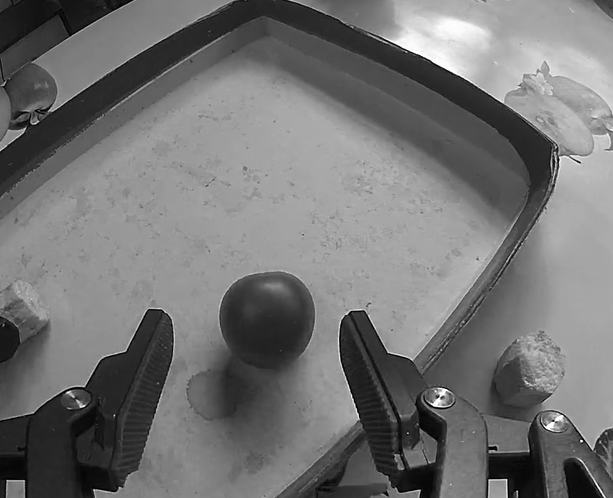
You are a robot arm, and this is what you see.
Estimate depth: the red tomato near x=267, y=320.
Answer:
12.7 centimeters
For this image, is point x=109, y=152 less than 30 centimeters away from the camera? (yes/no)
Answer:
Yes
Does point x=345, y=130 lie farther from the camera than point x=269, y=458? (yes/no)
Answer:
Yes
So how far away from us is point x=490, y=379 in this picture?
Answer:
14.0 centimeters
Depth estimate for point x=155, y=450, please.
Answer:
12.9 centimeters
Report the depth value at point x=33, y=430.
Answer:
6.2 centimeters
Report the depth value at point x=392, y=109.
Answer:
20.4 centimeters
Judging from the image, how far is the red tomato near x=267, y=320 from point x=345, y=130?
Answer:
11.2 centimeters
